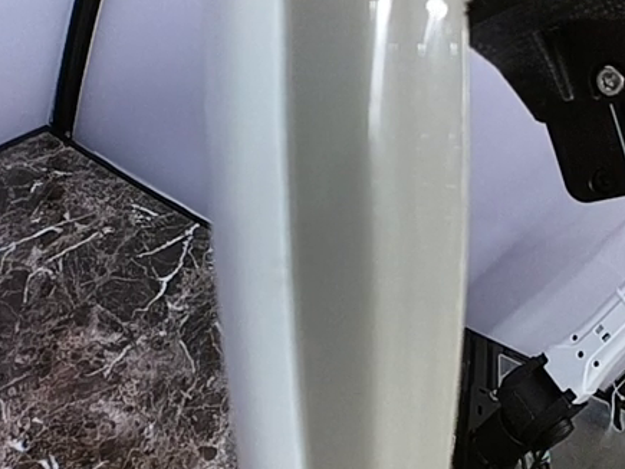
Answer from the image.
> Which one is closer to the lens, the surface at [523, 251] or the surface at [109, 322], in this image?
The surface at [109, 322].
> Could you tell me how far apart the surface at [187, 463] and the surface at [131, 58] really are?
21.9 inches.
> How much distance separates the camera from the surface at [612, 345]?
15.3 inches.
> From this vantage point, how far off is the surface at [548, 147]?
21.9 inches.
